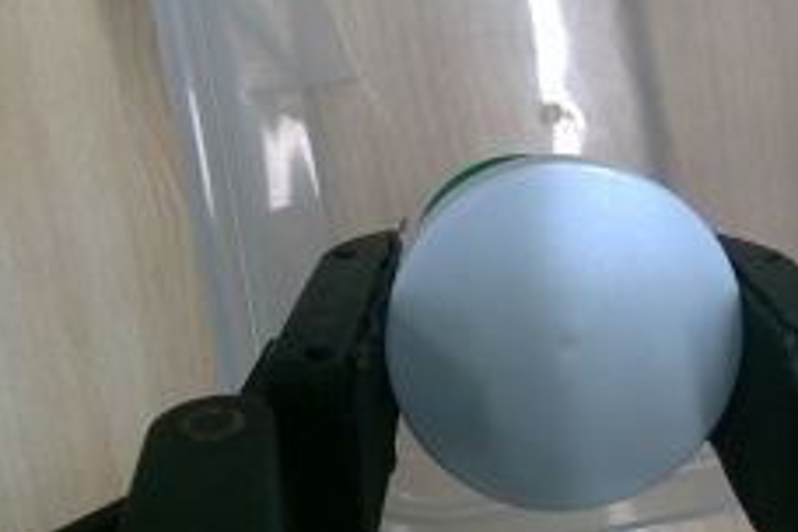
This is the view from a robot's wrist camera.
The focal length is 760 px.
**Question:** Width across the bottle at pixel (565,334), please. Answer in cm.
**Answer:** Looks like 4 cm.

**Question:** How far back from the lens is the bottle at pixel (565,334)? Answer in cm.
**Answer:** Roughly 8 cm from the viewpoint.

